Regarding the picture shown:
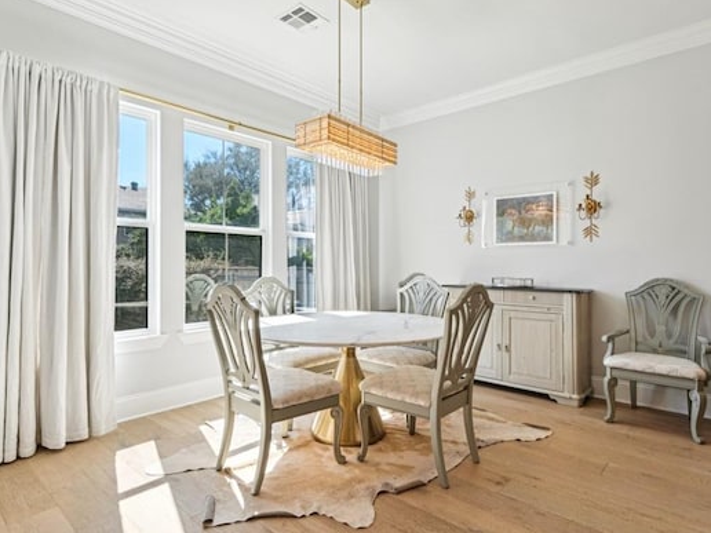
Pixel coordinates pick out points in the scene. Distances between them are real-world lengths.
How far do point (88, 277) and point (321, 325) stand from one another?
160 centimetres

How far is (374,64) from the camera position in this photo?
3.80 meters

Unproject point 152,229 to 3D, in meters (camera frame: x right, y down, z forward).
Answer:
(-1.58, -0.29, 3.40)

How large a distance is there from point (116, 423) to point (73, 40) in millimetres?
2614

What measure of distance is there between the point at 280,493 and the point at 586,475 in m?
1.63

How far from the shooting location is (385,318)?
3035mm

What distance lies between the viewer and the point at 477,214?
4.45m

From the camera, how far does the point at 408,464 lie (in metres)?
2.41

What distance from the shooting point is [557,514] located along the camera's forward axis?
1.94m

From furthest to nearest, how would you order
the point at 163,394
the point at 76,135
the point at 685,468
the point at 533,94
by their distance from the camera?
the point at 533,94 → the point at 163,394 → the point at 76,135 → the point at 685,468

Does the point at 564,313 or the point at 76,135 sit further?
the point at 564,313

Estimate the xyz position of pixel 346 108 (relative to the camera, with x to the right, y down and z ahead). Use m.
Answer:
(-0.09, -1.77, 4.77)

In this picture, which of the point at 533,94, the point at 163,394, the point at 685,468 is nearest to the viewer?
the point at 685,468

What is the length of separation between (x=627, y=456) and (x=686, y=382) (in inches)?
28.3

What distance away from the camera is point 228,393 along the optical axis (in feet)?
7.87

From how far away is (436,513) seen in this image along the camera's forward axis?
1959mm

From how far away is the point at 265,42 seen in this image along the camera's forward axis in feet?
11.4

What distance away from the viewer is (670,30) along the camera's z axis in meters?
3.18

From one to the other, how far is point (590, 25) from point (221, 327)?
11.0 feet

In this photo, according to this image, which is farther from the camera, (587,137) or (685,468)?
(587,137)

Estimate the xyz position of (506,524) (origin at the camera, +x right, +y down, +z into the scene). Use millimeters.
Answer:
(669, 1138, 1874)

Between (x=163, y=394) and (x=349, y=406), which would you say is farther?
(x=163, y=394)

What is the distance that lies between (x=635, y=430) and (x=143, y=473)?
315 cm
